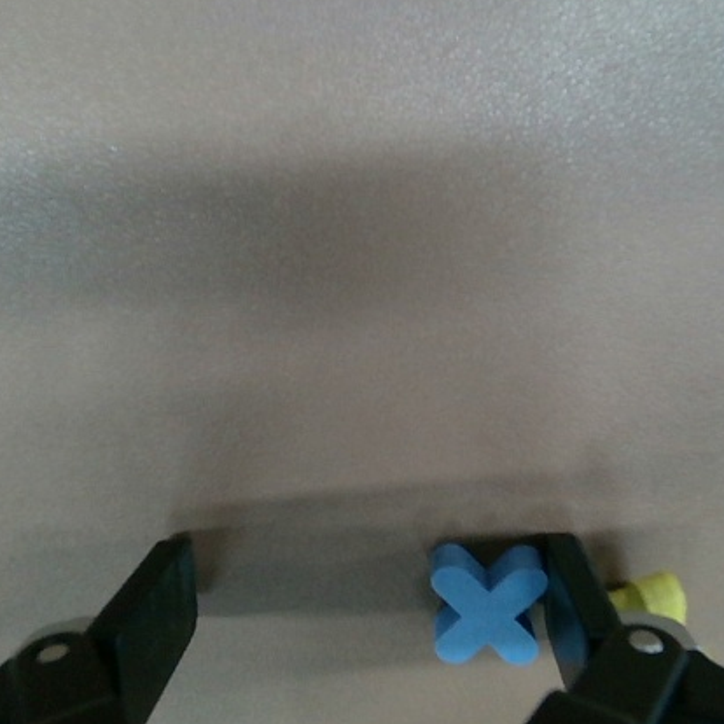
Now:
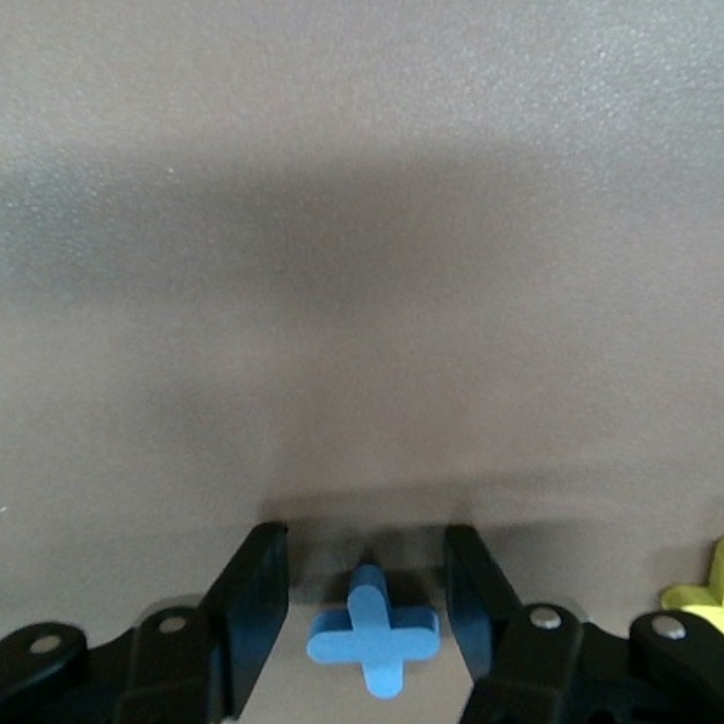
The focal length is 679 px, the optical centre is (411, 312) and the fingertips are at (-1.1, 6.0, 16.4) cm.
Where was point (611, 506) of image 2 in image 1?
[595, 503]
